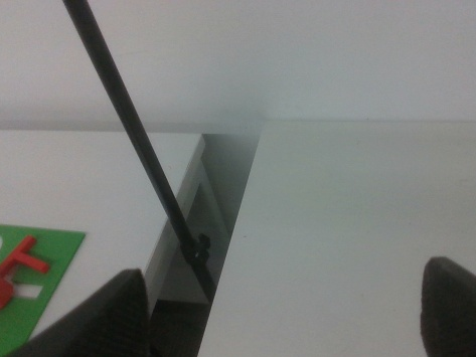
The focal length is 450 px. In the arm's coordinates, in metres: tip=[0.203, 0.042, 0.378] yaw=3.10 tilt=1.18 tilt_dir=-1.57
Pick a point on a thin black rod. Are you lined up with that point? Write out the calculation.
Thin black rod: at (138, 142)
Spot straight below the gripper: below the picture
Offset right in the picture ≈ -0.177 m
Offset up in the picture ≈ 0.327 m
Picture right, in the arm's axes = (cos(yaw), sin(yaw)) = (cos(3.10), sin(3.10)) = (-0.999, 0.042)
Picture up, in the arm's axes = (-sin(yaw), cos(yaw)) = (-0.042, -0.999)
Move = offset right * picture right + offset up * picture up = -0.177 * (-0.999, 0.042) + 0.327 * (-0.042, -0.999) = (0.163, -0.334) m
Target = tip + move = (0.203, 0.042) + (0.163, -0.334) = (0.366, -0.292) m
Length of the move = sqrt(0.163^2 + (-0.334)^2) = 0.372 m
Lined up (within 0.02 m)? 0.372 >= 0.02, so no
